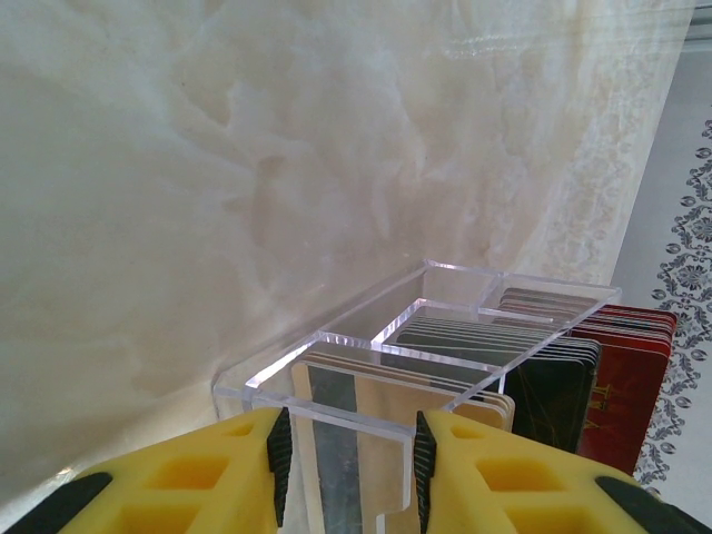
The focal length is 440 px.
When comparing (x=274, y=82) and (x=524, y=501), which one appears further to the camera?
(x=274, y=82)

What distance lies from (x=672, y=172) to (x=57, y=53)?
66.4cm

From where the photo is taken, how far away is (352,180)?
4.97 inches

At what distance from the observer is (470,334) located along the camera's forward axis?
0.13 metres

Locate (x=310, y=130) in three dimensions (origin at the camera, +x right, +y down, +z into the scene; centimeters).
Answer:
(-0.9, -3.5, 11.0)

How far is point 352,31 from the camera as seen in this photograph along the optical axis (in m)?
0.11

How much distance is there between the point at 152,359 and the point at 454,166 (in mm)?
126

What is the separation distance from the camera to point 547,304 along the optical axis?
150mm

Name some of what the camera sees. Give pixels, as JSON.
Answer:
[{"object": "acrylic stand", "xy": [445, 335]}]

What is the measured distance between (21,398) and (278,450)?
0.05 metres

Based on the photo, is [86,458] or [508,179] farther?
[508,179]

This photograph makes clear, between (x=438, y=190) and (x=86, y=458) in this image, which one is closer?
(x=86, y=458)

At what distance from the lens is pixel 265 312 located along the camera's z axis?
11.4 cm

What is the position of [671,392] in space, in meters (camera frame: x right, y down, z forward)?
(0.394, 0.148, 0.528)

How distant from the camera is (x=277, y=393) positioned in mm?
121

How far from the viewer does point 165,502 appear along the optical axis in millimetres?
58

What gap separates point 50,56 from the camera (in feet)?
0.22
